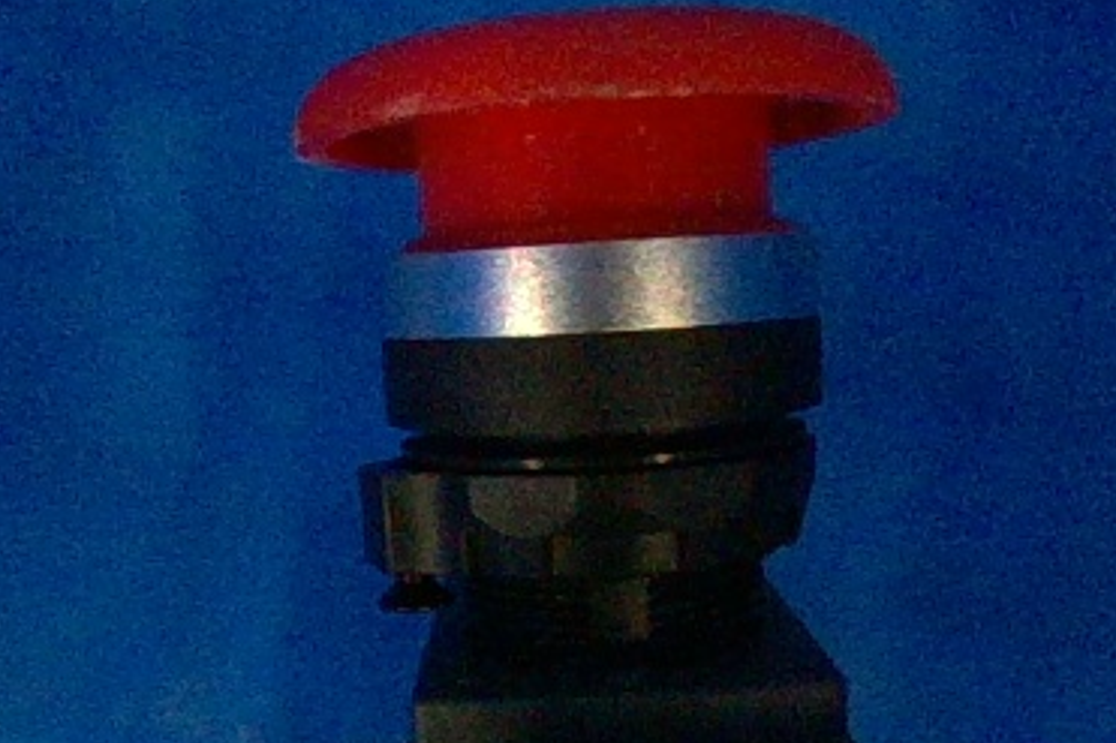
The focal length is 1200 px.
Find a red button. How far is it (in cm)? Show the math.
Location: (624, 118)
Edge pixels: (299, 142), (894, 107)
Apparent size = √((894 − 299)² + (142 − 107)²) = 596 px
Actual size ≈ 3.9 cm
Depth = focal length × actual size / apparent size = 1200 × 3.9 / 596 = 7.9 cm
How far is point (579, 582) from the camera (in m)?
0.076
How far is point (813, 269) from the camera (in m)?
0.081
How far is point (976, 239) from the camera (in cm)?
14.4
